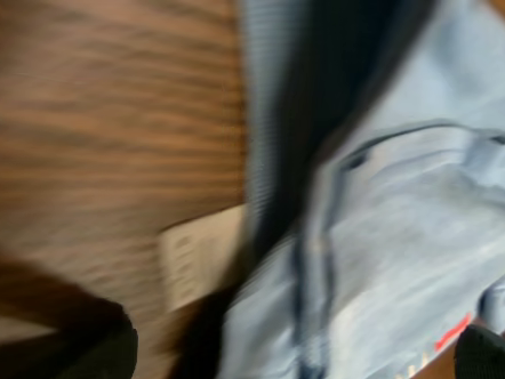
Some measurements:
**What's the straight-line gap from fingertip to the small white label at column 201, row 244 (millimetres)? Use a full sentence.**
The distance from the fingertips to the small white label at column 201, row 244 is 34 mm.

